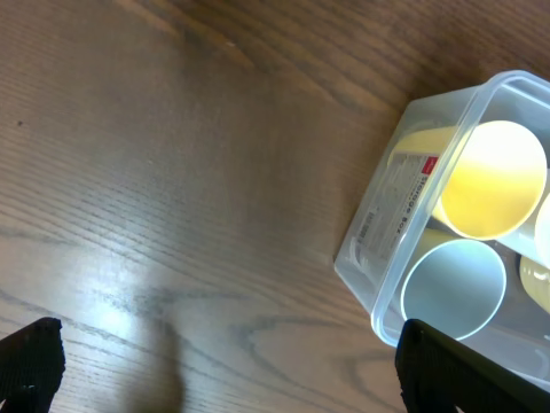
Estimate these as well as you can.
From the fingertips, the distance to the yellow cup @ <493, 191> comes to 9.8 in.
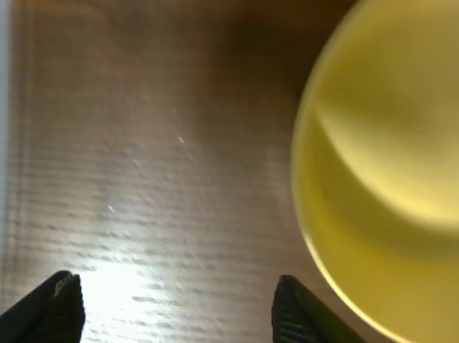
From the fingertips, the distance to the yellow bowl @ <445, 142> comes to 4.7 in.
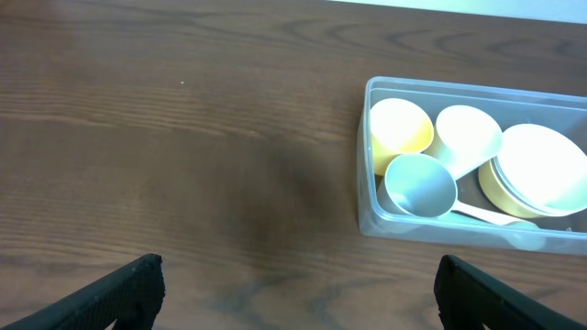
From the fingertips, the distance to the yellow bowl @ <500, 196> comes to 14.6 in.
